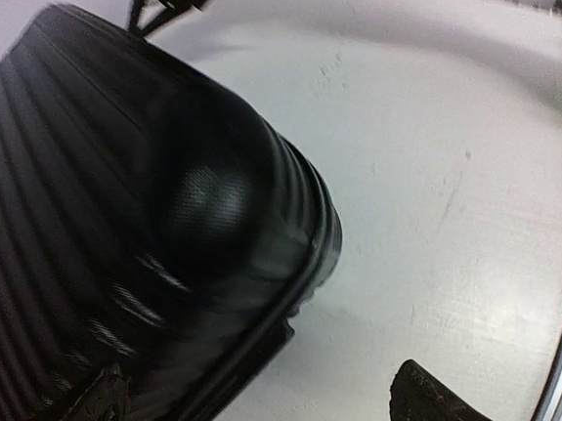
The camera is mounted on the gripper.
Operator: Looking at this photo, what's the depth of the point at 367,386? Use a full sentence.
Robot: The point at 367,386 appears at a camera distance of 26.1 cm.
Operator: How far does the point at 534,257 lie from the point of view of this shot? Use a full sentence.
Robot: From the viewpoint of this photo, the point at 534,257 is 23.7 cm away.
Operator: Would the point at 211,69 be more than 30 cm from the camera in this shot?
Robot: Yep.
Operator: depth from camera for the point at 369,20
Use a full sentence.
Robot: The z-distance from the camera to the point at 369,20 is 35.4 cm.
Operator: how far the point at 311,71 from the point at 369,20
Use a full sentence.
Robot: The distance from the point at 311,71 to the point at 369,20 is 10.4 cm.
